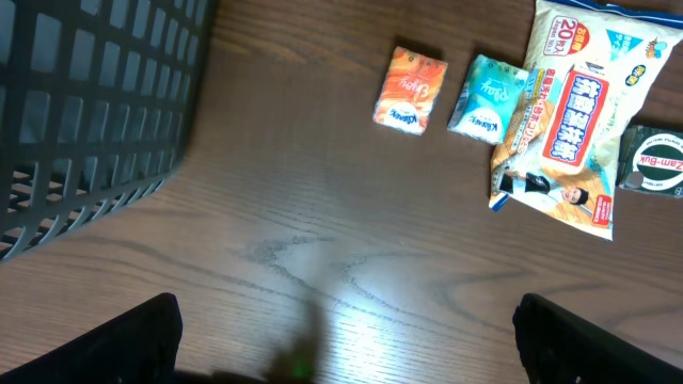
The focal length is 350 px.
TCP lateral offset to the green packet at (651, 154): 30.1 centimetres right
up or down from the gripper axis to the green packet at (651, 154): down
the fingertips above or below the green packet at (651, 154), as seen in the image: below
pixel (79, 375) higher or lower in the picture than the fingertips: lower
